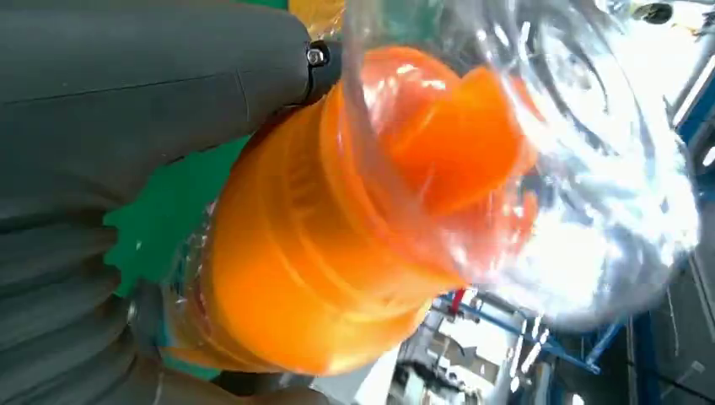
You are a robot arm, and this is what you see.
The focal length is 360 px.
**How far off is the surface at <169, 244> from whoever took this picture?
[A] 623 millimeters
[B] 349 millimeters**
B

